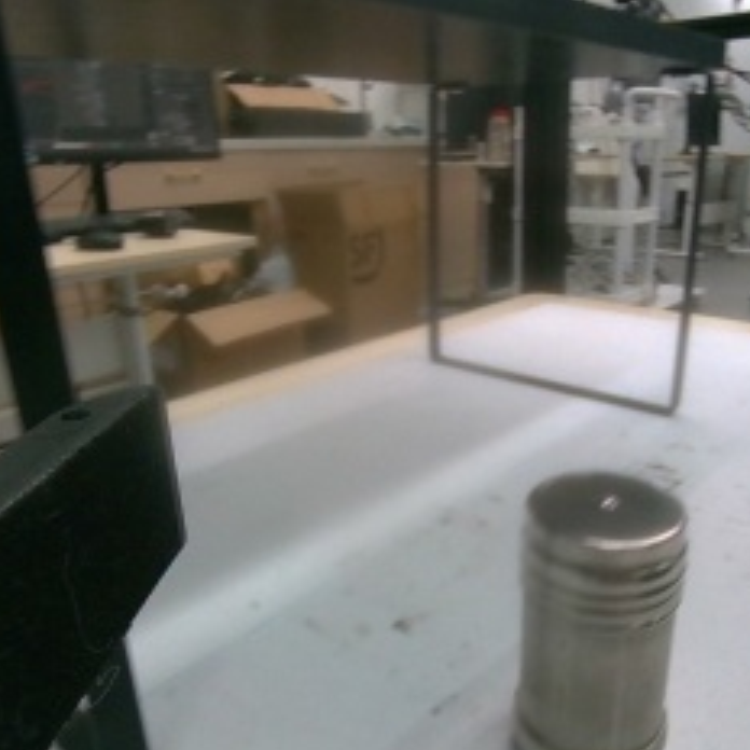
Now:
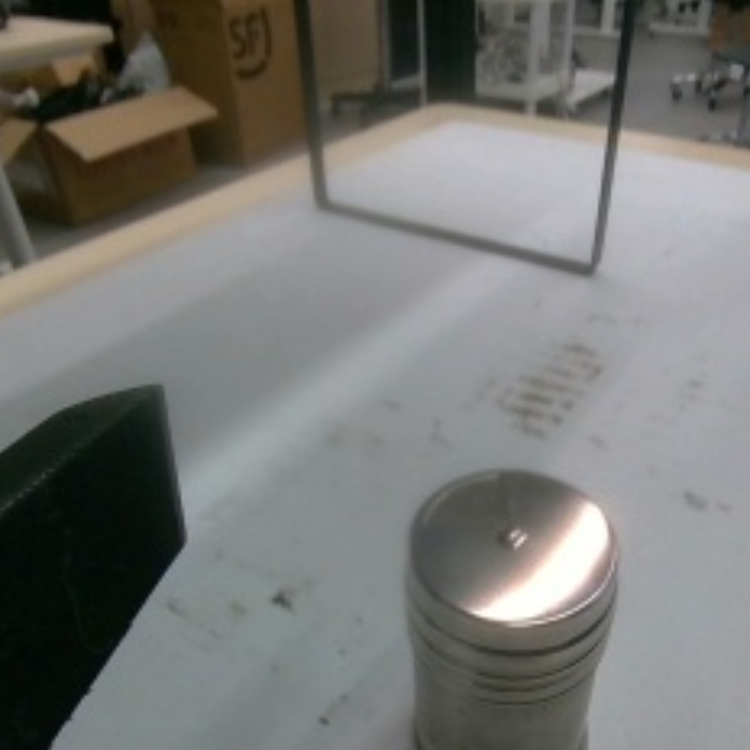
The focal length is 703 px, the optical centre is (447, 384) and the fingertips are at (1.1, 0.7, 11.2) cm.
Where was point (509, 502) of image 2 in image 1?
[603, 484]
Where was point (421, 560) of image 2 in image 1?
[540, 510]
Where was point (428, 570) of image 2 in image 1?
[545, 514]
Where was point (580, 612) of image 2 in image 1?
[657, 545]
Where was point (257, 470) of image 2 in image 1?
[379, 537]
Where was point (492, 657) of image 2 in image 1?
[590, 581]
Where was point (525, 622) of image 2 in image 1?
[615, 545]
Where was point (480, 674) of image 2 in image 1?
[579, 597]
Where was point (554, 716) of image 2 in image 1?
[637, 653]
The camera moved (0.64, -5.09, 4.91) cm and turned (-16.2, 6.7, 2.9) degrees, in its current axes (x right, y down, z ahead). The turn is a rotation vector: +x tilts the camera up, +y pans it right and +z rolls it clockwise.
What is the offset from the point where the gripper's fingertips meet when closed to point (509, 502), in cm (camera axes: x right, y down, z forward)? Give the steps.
In image 1: (603, 484)
Lens distortion: small
Without the rotation = (603, 484) rotated by (16.2, -6.7, -2.9) degrees = (518, 278)
Shift in y = 278 − 502 = -224 px
Pixels from centre = 278 − 384 = -106 px
Depth = (focal length × move down − pixels from centre × move ahead) / shift = (703 × (-5.09) − (-106) × 4.91) / (-224) = (-3578.27 − (-520.46)) / (-224) = -3057.81 / (-224) = 13.7 cm
Right of the camera = (x − centre x) × depth / focal length = (509 − 447) × 13.7 / 703 = 1.2 cm
Down from the camera = (y − centre y) × depth / focal length = (502 − 384) × 13.7 / 703 = 2.3 cm
From the fingertips = (right, down, depth) − fingertips = (1.2, 2.3, 13.7) − (1.1, 0.7, 11.2) = (0.1, 1.6, 2.5) cm
Is that point where the fingertips would close? no
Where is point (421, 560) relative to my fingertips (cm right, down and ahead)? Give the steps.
In image 1: (540, 510)
Lens distortion: small
Without the rotation = (540, 510) rotated by (16.2, -6.7, -2.9) degrees = (457, 307)
Shift in y = 307 − 560 = -253 px
Pixels from centre = 307 − 384 = -77 px
Depth = (focal length × move down − pixels from centre × move ahead) / shift = (703 × (-5.09) − (-77) × 4.91) / (-253) = (-3578.27 − (-378.07)) / (-253) = -3200.2 / (-253) = 12.6 cm
Right of the camera = (x − centre x) × depth / focal length = (421 − 447) × 12.6 / 703 = -0.5 cm
Down from the camera = (y − centre y) × depth / focal length = (560 − 384) × 12.6 / 703 = 3.2 cm
From the fingertips = (right, down, depth) − fingertips = (-0.5, 3.2, 12.6) − (1.1, 0.7, 11.2) = (-1.6, 2.5, 1.4) cm
Is that point where the fingertips would close? no
